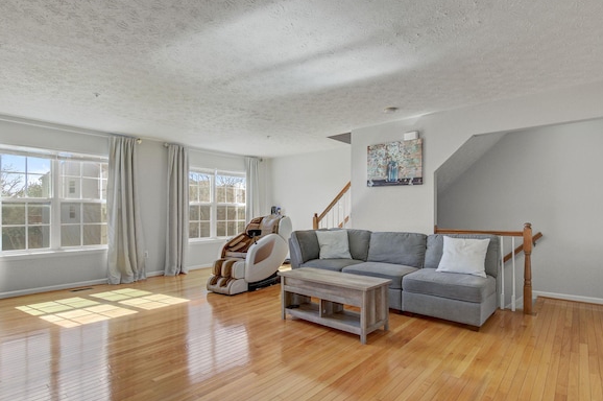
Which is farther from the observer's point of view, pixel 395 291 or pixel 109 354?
pixel 395 291

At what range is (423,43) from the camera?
2529 mm

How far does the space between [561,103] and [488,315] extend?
237 centimetres

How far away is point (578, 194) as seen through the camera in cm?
443

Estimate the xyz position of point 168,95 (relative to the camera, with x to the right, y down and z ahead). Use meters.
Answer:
(-1.47, -1.16, 3.70)

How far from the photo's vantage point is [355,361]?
2551 millimetres

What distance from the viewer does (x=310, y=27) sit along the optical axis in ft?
7.59

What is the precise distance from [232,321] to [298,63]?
2681 mm

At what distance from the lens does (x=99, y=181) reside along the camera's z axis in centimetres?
557

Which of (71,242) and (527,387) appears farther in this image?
(71,242)

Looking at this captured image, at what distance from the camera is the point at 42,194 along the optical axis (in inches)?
197

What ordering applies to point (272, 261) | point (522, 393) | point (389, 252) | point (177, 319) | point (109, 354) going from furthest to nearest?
point (272, 261), point (389, 252), point (177, 319), point (109, 354), point (522, 393)

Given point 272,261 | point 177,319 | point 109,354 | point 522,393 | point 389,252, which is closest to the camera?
point 522,393

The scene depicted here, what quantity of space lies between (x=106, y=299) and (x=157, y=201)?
2.15 metres

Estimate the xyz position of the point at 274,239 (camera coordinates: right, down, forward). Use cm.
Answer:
(-41, 62, 517)

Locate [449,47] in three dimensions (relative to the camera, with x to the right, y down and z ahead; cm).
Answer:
(116, -120, 259)

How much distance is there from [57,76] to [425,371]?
13.5 feet

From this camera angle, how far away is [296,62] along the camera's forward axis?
2863 mm

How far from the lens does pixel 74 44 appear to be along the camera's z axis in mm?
2580

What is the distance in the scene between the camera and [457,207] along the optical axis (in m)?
5.61

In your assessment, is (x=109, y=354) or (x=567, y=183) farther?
(x=567, y=183)

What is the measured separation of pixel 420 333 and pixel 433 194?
1904mm

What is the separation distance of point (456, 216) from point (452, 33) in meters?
3.91
